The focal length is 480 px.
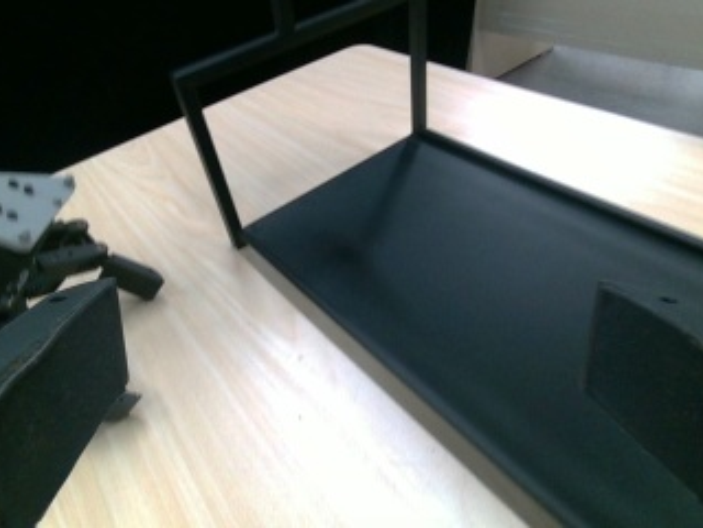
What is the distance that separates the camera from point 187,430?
0.258 metres

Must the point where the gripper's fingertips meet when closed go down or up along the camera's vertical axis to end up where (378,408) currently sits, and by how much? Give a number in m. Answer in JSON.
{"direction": "down", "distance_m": 0.071}

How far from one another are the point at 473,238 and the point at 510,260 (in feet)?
0.100

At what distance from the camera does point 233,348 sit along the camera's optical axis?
0.969 feet

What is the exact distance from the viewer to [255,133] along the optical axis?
48.5cm

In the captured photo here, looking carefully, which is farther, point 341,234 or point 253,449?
point 341,234

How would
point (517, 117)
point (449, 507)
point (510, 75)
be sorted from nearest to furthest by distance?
1. point (449, 507)
2. point (517, 117)
3. point (510, 75)

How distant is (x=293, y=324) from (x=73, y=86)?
1080 mm

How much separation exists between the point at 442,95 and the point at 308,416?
1.202 feet

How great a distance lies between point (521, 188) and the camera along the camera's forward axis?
1.226ft

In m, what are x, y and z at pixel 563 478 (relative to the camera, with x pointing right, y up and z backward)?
(0.093, -0.095, -0.220)

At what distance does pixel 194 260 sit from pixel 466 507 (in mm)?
248

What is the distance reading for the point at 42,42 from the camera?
0.985m

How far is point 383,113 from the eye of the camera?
48.9 centimetres

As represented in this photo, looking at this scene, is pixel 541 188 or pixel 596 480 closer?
pixel 596 480

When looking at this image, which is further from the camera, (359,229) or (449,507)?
(359,229)

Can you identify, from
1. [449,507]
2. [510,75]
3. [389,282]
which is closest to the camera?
[449,507]

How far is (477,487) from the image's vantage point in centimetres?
22.4

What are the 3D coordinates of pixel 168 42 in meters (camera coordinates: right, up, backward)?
(-0.459, 0.553, -1.153)

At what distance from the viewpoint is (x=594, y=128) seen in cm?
41.5

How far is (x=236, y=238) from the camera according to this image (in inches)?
14.11

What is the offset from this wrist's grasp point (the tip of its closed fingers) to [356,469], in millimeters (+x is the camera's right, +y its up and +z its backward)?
(4, -94, -122)

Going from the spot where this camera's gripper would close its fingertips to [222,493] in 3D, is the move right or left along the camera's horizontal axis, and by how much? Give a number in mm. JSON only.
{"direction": "left", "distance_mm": 63}

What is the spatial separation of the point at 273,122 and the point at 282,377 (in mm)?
313

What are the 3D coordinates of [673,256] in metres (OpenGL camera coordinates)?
(0.194, 0.005, -0.307)

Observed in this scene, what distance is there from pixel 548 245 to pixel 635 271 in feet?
0.167

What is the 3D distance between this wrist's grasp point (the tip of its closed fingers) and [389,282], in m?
0.203
